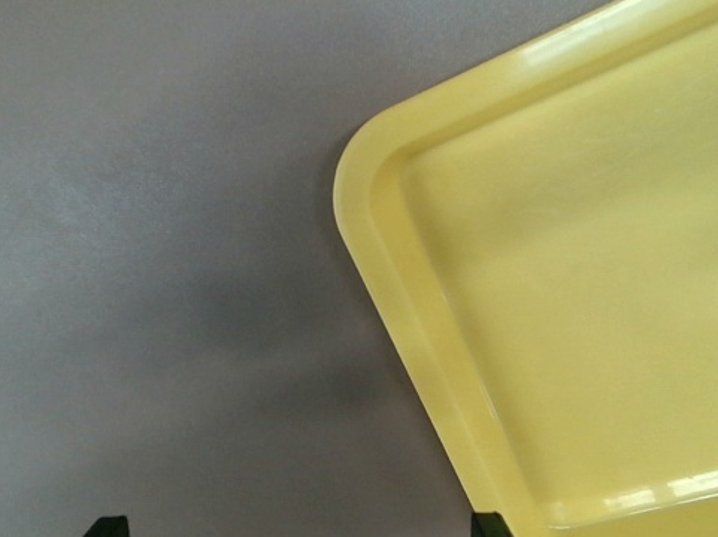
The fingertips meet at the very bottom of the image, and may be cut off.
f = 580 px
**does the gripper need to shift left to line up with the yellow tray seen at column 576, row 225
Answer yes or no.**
No

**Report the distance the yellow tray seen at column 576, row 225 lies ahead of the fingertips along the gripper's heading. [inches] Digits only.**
3.4

